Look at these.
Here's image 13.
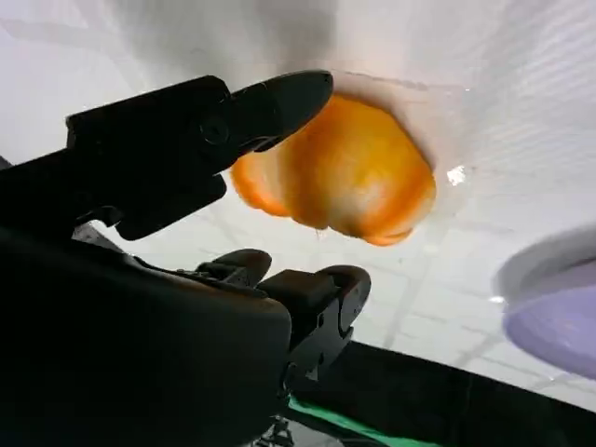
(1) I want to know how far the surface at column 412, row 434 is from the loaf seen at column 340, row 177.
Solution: 72.4cm
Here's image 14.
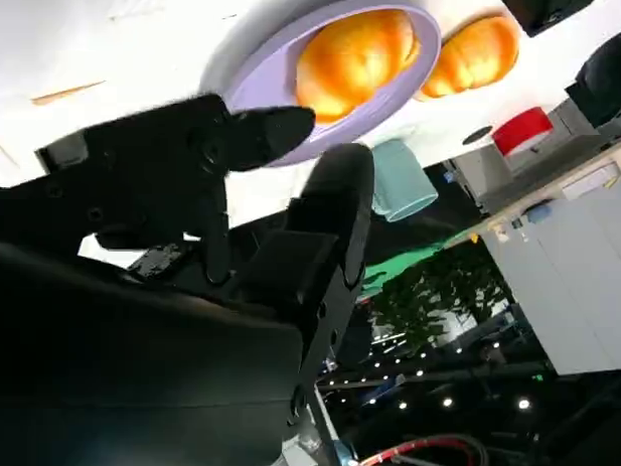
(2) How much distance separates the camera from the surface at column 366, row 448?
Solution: 445.4cm
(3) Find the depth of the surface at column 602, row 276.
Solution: 208.2cm
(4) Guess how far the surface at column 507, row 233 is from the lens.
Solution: 243.7cm
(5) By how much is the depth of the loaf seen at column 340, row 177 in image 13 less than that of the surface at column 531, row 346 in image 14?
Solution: 366.3cm
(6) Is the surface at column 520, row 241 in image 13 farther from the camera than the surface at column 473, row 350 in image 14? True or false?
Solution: False
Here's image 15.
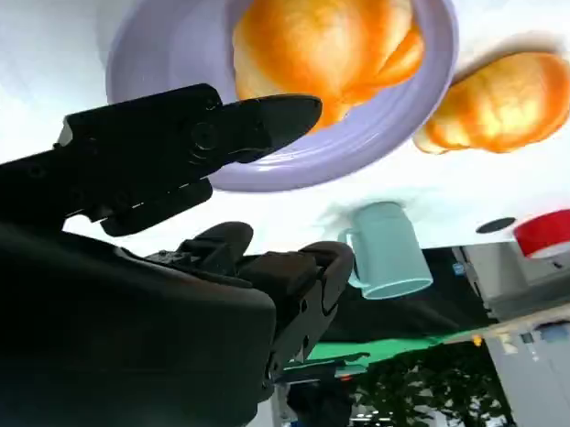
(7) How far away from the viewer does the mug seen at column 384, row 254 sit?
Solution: 38.9cm
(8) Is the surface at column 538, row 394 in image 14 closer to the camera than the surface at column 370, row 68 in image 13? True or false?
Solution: False
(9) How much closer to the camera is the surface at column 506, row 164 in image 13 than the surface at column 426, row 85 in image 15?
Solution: 6.8cm
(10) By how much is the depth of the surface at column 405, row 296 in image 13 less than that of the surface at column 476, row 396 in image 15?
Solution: 282.4cm
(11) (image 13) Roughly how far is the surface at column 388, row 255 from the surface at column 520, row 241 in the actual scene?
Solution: 8.8cm
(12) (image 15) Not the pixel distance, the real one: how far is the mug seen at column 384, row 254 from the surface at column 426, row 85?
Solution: 20.8cm
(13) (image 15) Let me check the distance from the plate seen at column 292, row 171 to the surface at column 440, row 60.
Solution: 13.5cm
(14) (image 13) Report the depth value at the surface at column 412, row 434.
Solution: 69.9cm
